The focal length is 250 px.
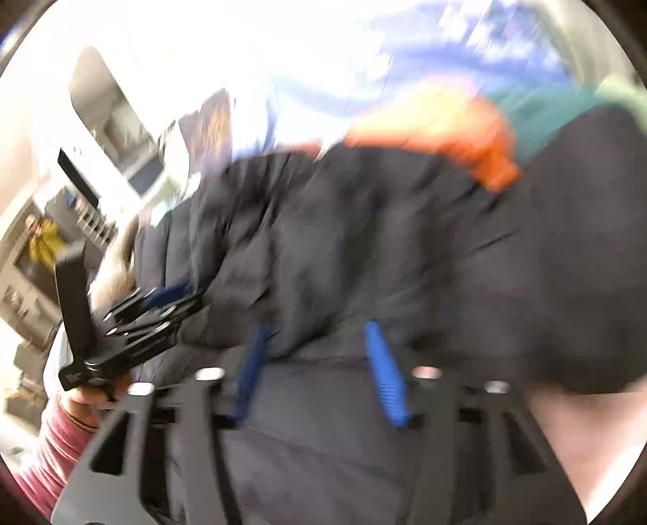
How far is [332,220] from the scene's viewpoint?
22.9 centimetres

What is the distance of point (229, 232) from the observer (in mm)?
274

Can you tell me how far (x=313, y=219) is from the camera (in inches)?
9.35

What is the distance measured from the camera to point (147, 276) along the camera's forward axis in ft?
1.019

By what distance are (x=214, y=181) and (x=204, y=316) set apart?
0.545 feet

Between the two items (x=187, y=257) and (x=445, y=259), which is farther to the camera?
(x=187, y=257)

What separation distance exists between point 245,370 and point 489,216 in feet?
0.661

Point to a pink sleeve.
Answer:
(53, 452)

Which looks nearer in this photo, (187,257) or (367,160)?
(367,160)

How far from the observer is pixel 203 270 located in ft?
0.894

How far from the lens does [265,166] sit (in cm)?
27.6

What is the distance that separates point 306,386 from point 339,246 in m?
0.121

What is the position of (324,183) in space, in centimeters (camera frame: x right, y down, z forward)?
(0.4, -7.8, 23.3)

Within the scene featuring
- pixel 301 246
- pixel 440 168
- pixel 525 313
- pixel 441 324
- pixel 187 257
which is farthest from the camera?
pixel 187 257

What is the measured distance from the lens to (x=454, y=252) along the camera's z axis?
0.556ft

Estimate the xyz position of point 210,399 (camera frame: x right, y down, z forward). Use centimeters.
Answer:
(-3.5, 4.3, 6.5)

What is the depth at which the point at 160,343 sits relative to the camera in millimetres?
179

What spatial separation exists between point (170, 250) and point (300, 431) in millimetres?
282
